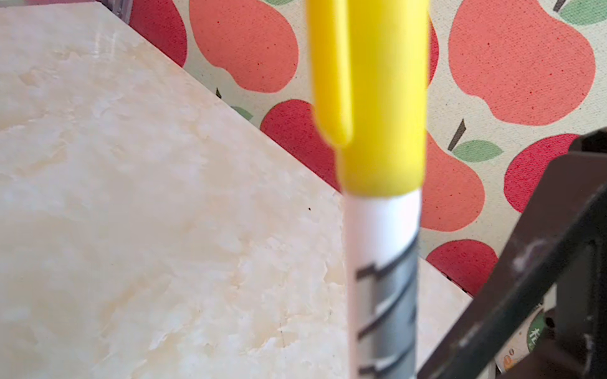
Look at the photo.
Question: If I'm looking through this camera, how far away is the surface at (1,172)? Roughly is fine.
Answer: The surface at (1,172) sits about 41 cm away.

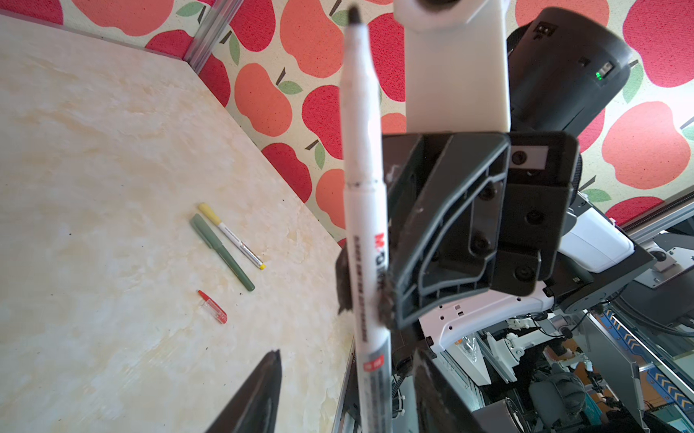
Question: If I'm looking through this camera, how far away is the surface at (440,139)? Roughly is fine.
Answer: The surface at (440,139) sits about 12 cm away.

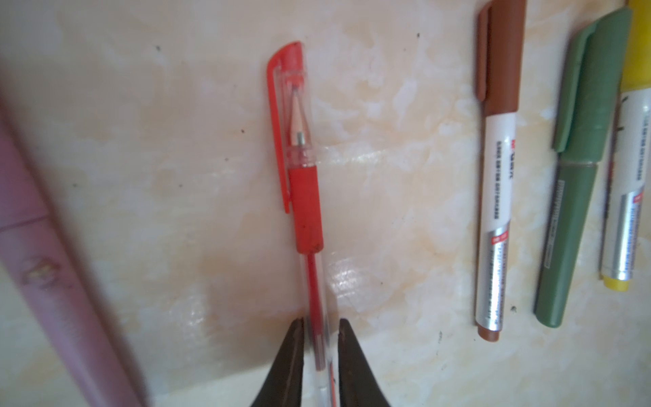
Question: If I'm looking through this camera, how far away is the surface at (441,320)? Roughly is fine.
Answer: The surface at (441,320) sits about 12 cm away.

